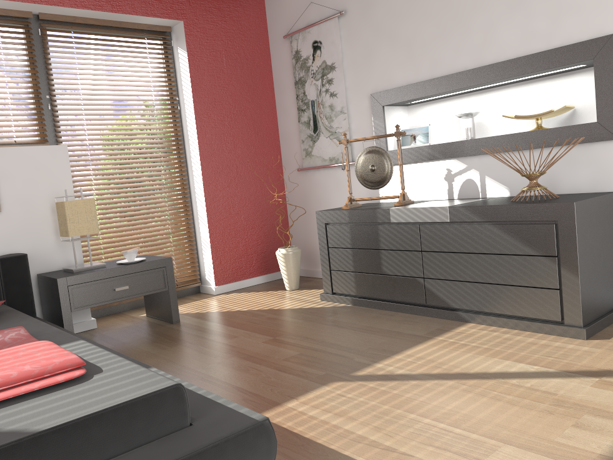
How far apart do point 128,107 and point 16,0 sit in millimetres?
971

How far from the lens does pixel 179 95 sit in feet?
14.3

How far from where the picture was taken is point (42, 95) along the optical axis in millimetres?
3719

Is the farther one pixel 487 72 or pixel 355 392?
pixel 487 72

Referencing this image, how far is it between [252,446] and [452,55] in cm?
272

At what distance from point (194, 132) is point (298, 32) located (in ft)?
3.75

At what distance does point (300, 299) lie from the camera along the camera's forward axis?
3.85 metres

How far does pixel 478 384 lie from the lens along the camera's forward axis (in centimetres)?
207

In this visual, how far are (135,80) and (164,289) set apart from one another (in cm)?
165

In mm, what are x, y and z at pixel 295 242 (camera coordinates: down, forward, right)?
(105, 4791, -92)

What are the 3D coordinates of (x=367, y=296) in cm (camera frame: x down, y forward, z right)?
(41, 344, 38)

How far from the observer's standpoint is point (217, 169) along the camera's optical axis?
436 centimetres

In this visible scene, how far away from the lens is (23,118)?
3630 millimetres

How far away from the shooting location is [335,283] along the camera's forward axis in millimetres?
3636

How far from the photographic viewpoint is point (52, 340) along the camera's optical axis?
2155mm

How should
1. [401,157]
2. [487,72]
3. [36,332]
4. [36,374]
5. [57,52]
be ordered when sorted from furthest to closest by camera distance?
[57,52]
[401,157]
[487,72]
[36,332]
[36,374]

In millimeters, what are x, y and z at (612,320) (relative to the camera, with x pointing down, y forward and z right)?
(426, 2613, 1444)

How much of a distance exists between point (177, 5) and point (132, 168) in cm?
127

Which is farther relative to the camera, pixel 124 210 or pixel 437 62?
pixel 124 210

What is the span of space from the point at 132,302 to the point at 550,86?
318 centimetres

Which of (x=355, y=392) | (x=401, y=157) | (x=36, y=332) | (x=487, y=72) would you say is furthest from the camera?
(x=401, y=157)

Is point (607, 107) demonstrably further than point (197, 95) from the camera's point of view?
No

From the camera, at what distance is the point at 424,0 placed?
3475 mm
